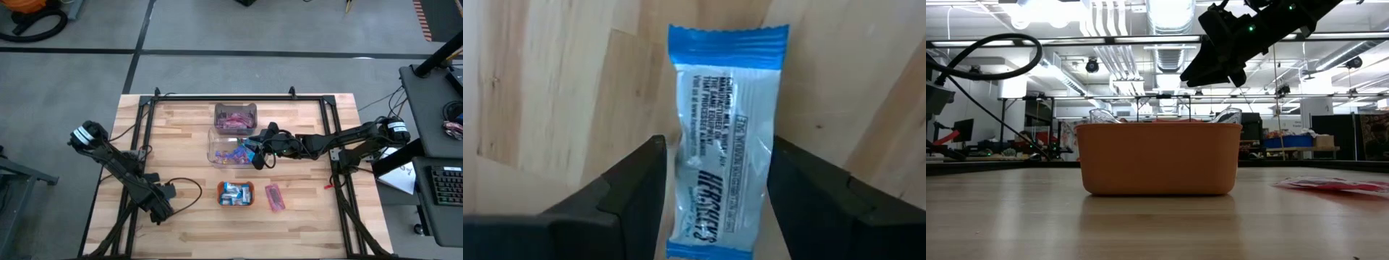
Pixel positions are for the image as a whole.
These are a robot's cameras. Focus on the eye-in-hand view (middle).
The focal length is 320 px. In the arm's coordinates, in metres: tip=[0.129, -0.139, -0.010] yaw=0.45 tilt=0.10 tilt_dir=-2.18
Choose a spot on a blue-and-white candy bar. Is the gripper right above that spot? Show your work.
Blue-and-white candy bar: pixel (726, 149)
Where the gripper would land: (717, 148)
Gap right in the image ≈ 0.003 m
Gap up in the image ≈ 0.008 m
Image right, in the arm's axes = (cos(yaw), sin(yaw)) = (cos(0.45), sin(0.45)) = (0.900, 0.435)
Image up, in the arm's axes = (-sin(yaw), cos(yaw)) = (-0.435, 0.900)
Move = gap right · image right + gap up · image up = 0.003 · (0.900, 0.435) + 0.008 · (-0.435, 0.900) = (-0.001, 0.009) m
Goal = tip + move = (0.129, -0.139) + (-0.001, 0.009) = (0.128, -0.130) m
Distance to move = √((-0.001)² + 0.009²) = 0.009 m
Lined up (within 0.02 m)? 0.009 < 0.02, so yes
